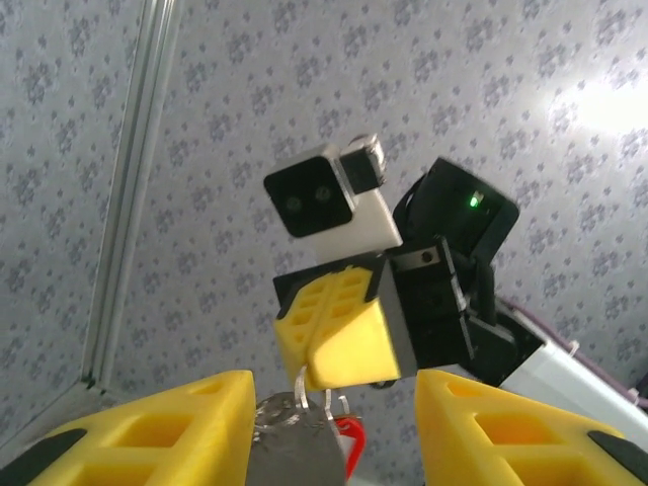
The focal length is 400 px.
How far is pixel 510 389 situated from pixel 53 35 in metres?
0.608

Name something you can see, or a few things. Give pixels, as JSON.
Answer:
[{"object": "red key", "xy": [351, 449]}, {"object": "grey keyring", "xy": [292, 451]}]

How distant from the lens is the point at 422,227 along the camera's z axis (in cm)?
27.9

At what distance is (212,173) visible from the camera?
0.694m

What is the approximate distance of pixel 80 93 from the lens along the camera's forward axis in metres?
0.535

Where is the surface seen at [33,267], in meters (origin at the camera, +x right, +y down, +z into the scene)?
(-0.423, 0.035, 0.563)

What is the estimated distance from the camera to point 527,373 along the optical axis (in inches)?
11.97

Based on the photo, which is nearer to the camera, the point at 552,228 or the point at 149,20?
the point at 149,20

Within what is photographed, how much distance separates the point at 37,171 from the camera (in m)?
0.510

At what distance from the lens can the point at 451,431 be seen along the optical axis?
0.068 metres

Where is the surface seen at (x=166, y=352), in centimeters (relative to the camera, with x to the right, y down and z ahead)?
(-33.2, 22.4, 80.9)

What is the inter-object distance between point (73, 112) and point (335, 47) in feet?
1.278

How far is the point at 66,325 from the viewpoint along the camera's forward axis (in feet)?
2.267

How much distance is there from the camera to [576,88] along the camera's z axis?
1.971 feet

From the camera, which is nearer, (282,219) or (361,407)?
(282,219)

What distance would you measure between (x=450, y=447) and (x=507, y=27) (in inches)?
26.59

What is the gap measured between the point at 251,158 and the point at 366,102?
21.3 centimetres

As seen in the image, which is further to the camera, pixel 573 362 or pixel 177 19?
pixel 177 19
